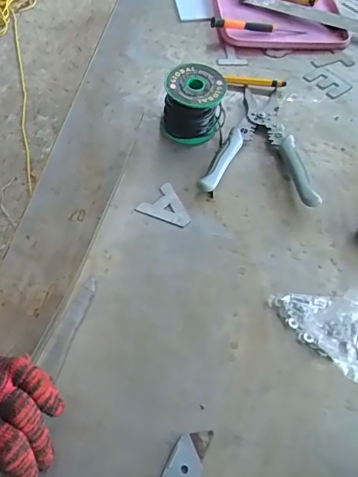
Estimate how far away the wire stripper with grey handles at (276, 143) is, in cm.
54.7
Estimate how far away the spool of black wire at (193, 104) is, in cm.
54.6
